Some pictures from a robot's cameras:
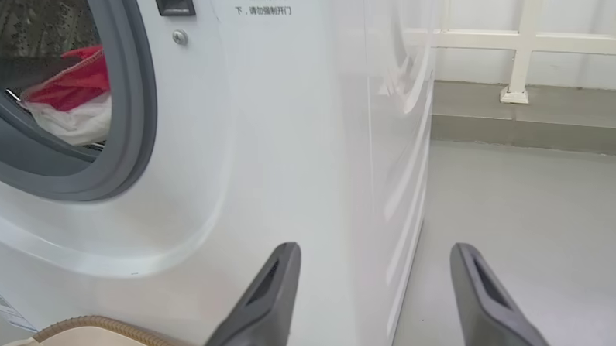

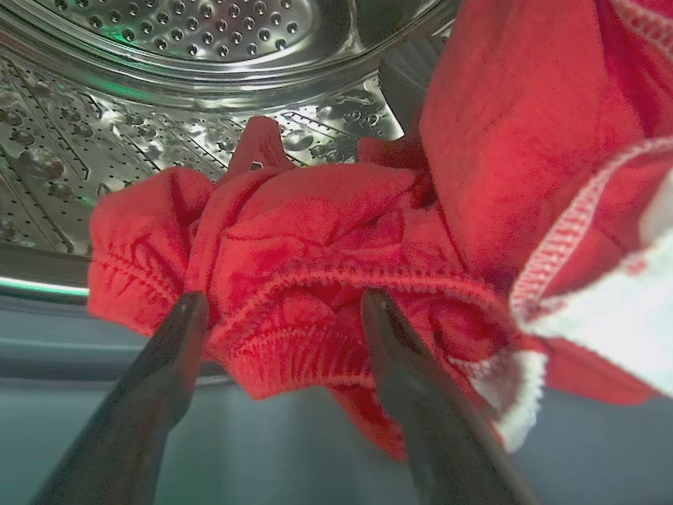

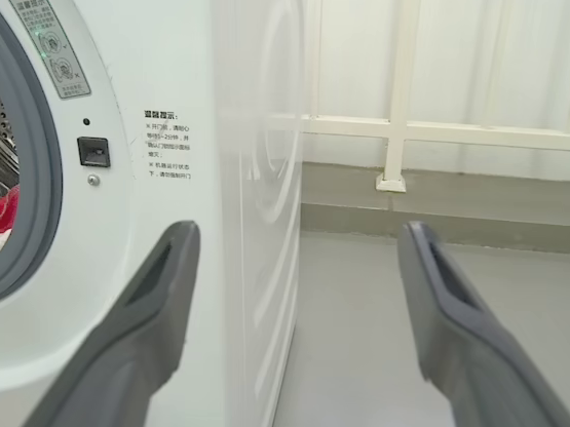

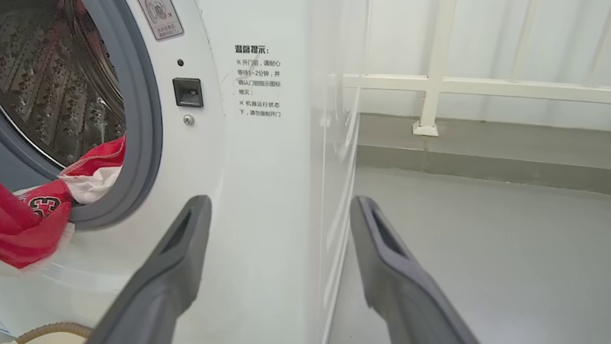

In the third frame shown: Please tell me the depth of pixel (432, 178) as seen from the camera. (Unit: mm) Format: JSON {"value_mm": 1277}
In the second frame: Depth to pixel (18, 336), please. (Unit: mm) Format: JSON {"value_mm": 127}
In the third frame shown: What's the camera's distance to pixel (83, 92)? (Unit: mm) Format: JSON {"value_mm": 333}
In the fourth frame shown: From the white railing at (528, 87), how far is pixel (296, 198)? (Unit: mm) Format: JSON {"value_mm": 952}
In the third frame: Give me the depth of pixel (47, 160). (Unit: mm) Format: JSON {"value_mm": 362}
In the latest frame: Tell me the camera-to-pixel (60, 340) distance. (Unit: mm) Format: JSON {"value_mm": 440}
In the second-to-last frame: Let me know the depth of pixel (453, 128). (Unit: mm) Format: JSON {"value_mm": 1113}
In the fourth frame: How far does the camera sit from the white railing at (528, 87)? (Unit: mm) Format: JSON {"value_mm": 963}
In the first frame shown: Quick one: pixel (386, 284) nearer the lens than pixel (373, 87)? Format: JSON {"value": false}
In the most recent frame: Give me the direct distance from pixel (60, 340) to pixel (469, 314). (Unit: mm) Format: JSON {"value_mm": 631}
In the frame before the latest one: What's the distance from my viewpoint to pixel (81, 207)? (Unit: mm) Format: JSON {"value_mm": 378}
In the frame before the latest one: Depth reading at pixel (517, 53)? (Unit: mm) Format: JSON {"value_mm": 1089}
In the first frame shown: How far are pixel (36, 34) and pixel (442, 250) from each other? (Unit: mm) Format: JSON {"value_mm": 697}
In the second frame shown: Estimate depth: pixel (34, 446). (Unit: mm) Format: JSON {"value_mm": 110}
